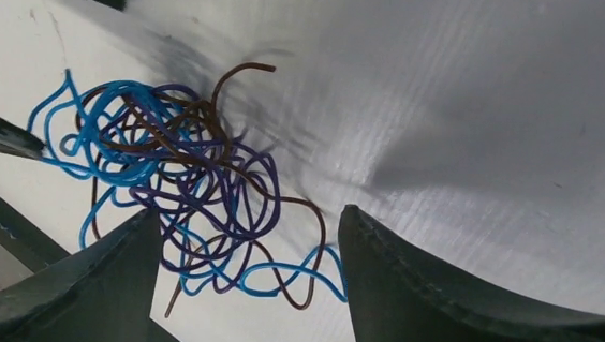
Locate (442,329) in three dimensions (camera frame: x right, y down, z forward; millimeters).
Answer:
(20, 23, 70)

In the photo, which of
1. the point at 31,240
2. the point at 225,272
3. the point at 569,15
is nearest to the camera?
the point at 569,15

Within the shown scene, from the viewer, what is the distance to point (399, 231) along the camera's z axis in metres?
0.16

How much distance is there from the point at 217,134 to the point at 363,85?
0.203 feet

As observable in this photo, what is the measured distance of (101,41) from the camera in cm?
18.0

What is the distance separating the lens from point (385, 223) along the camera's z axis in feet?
0.53

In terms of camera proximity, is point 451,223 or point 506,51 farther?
point 451,223

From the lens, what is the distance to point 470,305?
0.07 meters

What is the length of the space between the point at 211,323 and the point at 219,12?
21.0 centimetres

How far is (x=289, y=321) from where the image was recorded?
23.7cm

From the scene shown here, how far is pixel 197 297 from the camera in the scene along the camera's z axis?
0.911ft

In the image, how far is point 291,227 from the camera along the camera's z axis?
0.623ft

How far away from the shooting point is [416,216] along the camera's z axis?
0.501 ft

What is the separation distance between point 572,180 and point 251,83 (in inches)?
3.75

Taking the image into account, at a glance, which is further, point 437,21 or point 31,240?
point 31,240

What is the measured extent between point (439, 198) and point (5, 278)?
2.148 feet

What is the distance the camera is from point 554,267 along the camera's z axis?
0.14m

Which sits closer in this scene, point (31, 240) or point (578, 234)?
point (578, 234)

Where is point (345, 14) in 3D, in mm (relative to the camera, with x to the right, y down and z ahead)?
(11, -42, 123)

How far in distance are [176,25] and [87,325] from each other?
11.0cm

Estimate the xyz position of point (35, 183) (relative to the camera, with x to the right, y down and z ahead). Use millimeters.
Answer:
(-195, 9, 316)

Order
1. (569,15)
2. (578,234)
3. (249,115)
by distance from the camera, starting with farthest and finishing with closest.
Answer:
(249,115) > (578,234) > (569,15)

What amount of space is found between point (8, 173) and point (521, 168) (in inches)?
14.06
